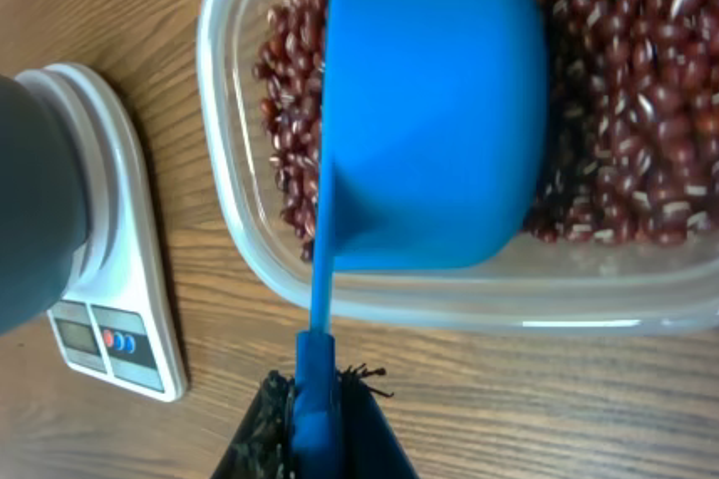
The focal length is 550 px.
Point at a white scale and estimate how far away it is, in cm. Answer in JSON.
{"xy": [113, 327], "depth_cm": 35.8}
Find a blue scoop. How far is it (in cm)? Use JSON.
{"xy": [433, 124], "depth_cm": 11.0}
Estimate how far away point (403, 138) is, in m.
0.11
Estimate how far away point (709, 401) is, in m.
0.16
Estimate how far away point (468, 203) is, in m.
0.12
